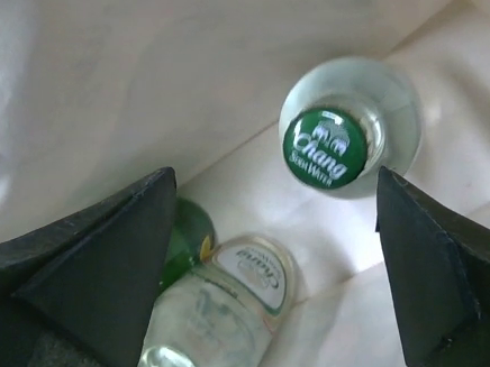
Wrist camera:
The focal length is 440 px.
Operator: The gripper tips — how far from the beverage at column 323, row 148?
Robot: 0.9 inches
